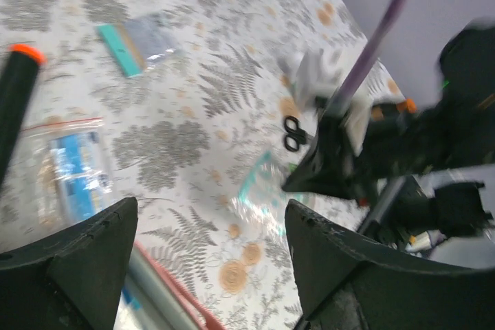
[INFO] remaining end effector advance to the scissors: 27.6 centimeters
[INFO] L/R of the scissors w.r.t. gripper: right
